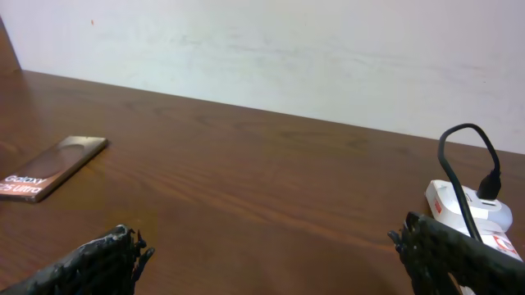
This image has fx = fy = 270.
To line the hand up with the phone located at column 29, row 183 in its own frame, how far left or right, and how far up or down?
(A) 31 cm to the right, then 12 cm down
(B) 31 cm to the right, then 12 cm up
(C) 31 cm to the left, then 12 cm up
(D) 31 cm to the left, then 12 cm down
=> (D) 31 cm to the left, then 12 cm down
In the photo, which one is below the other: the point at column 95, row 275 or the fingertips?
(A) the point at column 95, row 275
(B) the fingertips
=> (A) the point at column 95, row 275
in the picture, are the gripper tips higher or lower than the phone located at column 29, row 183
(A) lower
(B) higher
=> (A) lower
